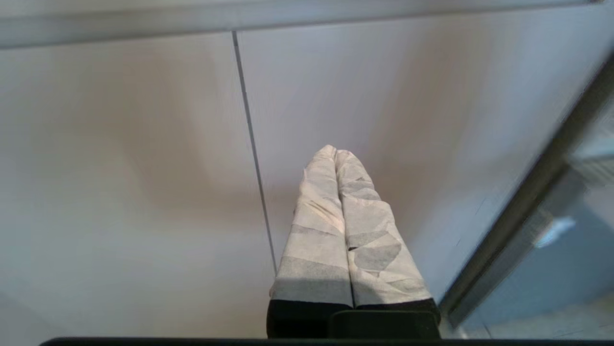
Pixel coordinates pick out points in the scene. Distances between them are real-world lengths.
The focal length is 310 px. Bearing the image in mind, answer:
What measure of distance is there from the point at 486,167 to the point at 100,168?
2.118 feet

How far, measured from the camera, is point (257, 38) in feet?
1.171

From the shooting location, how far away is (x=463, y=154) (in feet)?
1.756

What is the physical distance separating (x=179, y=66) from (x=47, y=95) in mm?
165

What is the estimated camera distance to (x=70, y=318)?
79.9cm

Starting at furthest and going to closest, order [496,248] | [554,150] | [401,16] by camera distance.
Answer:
[496,248], [554,150], [401,16]

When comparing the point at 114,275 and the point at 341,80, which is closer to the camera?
the point at 341,80

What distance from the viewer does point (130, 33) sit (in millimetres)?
329

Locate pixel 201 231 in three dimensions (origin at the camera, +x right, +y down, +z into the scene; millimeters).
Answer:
(-199, 106, 599)

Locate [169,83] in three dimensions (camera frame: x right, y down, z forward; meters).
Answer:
(-0.168, -0.114, 0.385)

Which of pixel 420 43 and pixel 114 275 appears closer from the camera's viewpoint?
pixel 420 43

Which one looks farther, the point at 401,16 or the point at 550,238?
the point at 550,238

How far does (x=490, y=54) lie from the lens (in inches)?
15.79

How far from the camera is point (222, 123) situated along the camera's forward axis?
43.6 centimetres

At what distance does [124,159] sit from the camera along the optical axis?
460mm

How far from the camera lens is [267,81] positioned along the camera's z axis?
0.399m

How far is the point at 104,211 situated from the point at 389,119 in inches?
19.35

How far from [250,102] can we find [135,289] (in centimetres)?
57.2

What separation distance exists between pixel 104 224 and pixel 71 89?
272mm

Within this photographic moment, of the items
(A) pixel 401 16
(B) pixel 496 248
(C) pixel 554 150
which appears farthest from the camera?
(B) pixel 496 248

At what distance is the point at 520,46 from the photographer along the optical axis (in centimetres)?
39.8

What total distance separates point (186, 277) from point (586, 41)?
2.671ft

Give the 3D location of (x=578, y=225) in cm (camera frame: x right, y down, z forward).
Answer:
(53.9, 9.7, 61.1)
